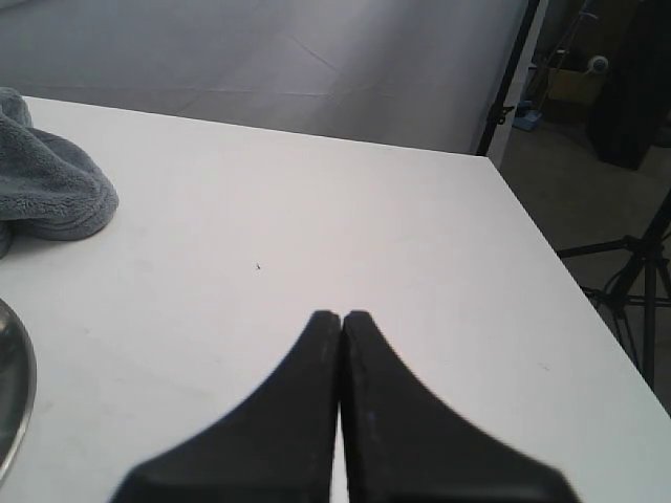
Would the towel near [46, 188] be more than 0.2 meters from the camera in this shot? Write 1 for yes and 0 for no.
1
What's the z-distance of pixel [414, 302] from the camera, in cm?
~42.7 centimeters
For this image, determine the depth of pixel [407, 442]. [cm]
~6.4 centimeters
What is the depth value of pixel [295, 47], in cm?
~107.5 centimeters
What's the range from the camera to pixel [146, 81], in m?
~1.083 meters
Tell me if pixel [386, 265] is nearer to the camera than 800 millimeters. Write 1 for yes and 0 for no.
1
